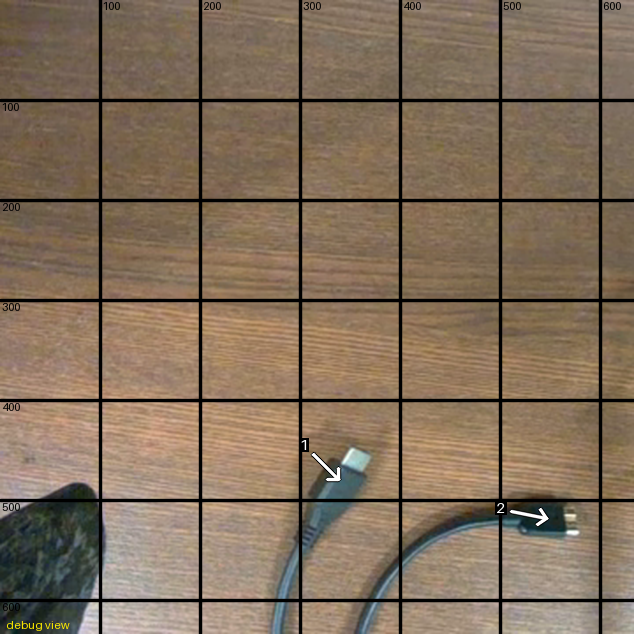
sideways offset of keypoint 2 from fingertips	0.07 m to the right
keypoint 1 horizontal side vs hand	left
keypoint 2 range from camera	0.27 m
